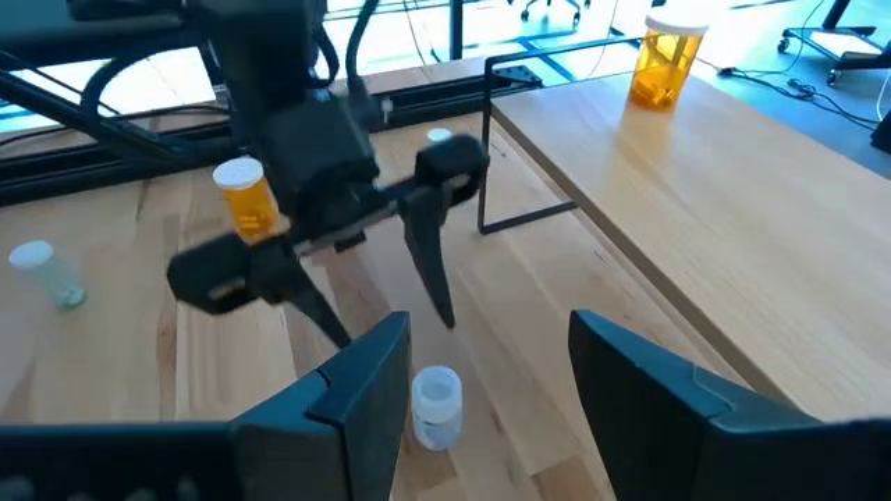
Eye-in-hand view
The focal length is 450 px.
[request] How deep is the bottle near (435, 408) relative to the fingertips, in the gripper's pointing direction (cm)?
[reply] 13.0 centimetres
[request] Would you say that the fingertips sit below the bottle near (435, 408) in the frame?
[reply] no
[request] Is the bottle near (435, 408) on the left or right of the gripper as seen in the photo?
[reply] left
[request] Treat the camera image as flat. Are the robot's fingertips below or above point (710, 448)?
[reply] above
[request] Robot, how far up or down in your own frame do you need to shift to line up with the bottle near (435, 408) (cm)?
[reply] 13.1 centimetres down
